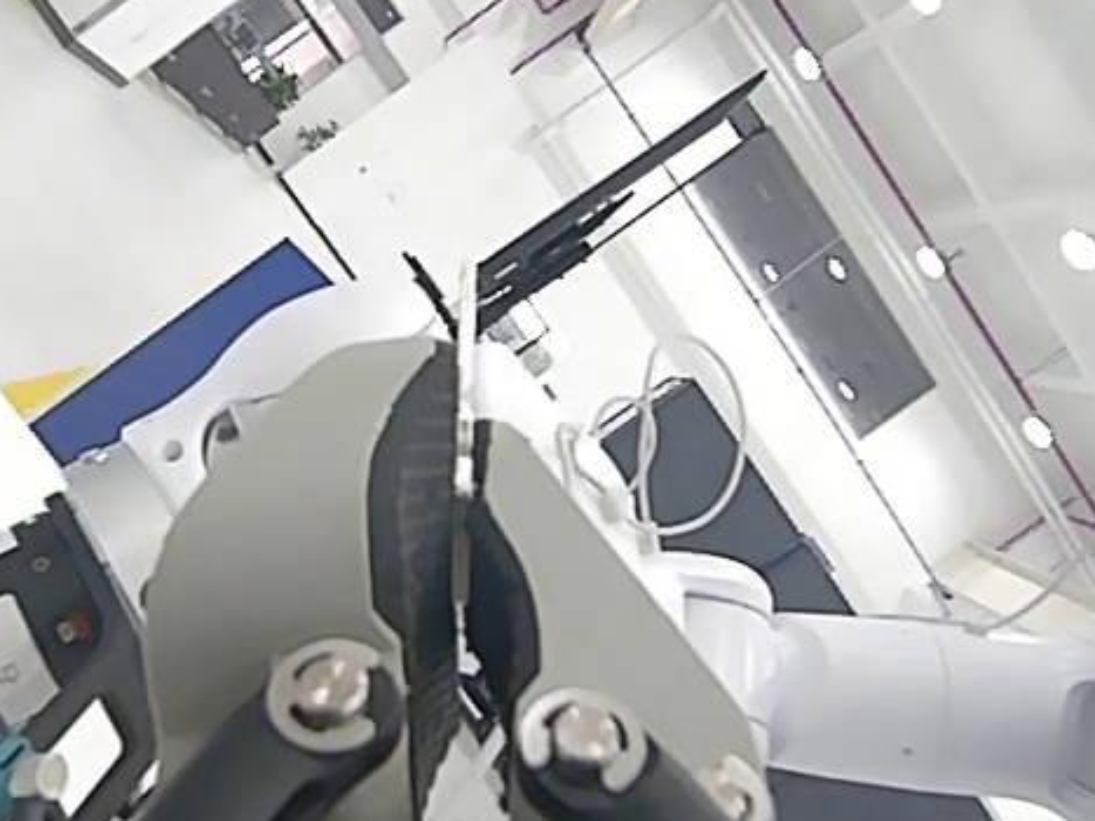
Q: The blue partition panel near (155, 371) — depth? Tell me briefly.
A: Depth: 134.3 cm.
